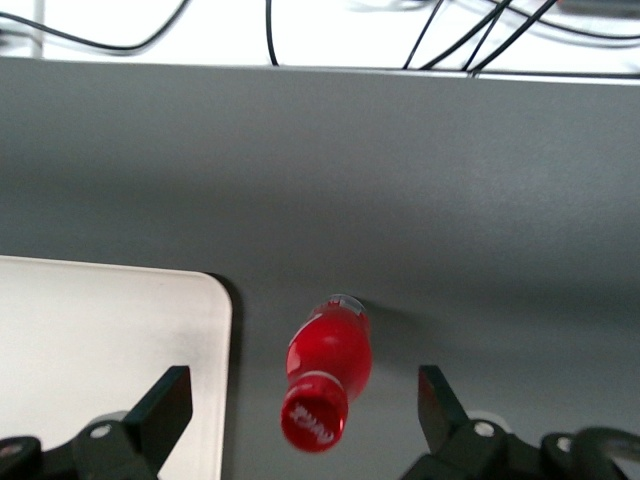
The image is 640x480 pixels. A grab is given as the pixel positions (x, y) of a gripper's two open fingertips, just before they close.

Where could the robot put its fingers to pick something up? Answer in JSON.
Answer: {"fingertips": [[268, 378], [370, 402]]}

